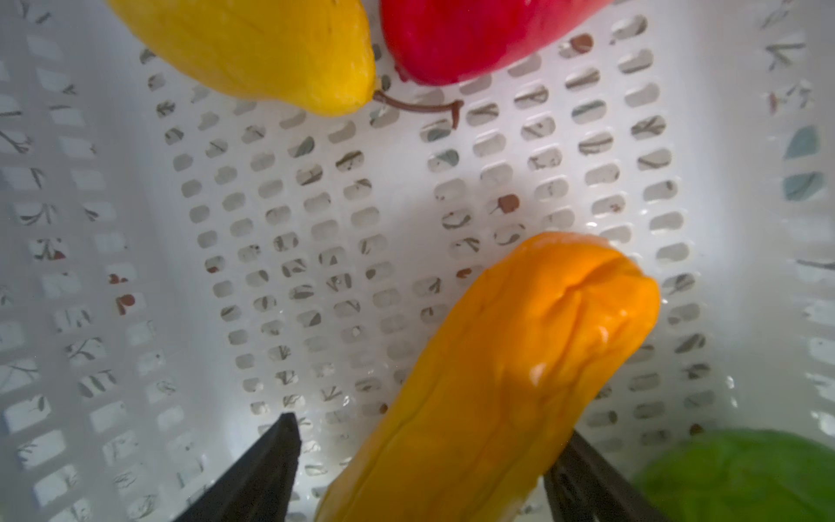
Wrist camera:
Prompt: How far left or right should I steer the arm to line up with the orange gourd at <555, 316>?
Response: 1.2 inches to the right

Prompt: Describe the move, relative to the hand, that would put the fingertips at the white basket at <178, 189>.
Response: 3.7 inches to the left, then 2.3 inches up, then 2.2 inches forward

Prompt: Need depth of the orange gourd at <555, 316> from the camera.
Response: 2.5 inches

Prompt: For the orange gourd at <555, 316>, give the up-or-down offset from the gripper's boresight in the wrist image.
Response: 2.0 inches up

